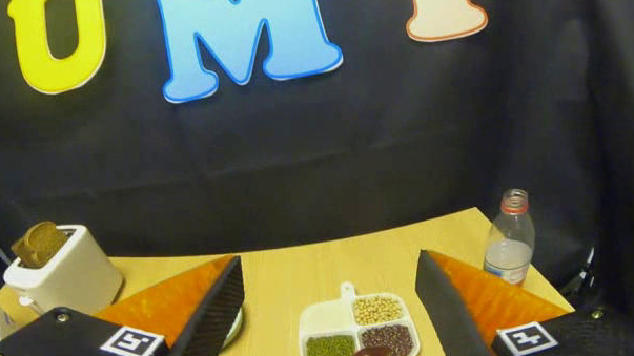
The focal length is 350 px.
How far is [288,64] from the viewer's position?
551 millimetres

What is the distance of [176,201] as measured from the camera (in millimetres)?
651

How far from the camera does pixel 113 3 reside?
48.7cm

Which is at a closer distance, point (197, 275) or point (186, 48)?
point (197, 275)

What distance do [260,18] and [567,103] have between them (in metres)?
0.618

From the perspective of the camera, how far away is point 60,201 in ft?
2.137

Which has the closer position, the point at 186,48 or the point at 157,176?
the point at 186,48

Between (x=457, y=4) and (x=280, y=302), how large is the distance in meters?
0.663

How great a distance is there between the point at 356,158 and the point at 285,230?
8.72 inches

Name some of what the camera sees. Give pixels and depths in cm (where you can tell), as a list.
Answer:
- water bottle [511,248]
- white toaster [67,274]: 42.6 cm
- wooden table [272,279]: 56.5 cm

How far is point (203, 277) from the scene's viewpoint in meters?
0.127

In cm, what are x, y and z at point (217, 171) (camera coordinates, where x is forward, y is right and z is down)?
(62.6, -19.0, -0.9)

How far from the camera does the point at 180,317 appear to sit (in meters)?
0.096

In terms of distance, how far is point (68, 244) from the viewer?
450 mm

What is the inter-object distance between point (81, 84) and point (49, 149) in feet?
0.678

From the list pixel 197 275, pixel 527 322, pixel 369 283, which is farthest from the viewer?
pixel 369 283

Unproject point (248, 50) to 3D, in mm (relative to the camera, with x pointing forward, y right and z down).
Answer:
(539, -122, -247)

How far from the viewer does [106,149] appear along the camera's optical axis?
0.604m
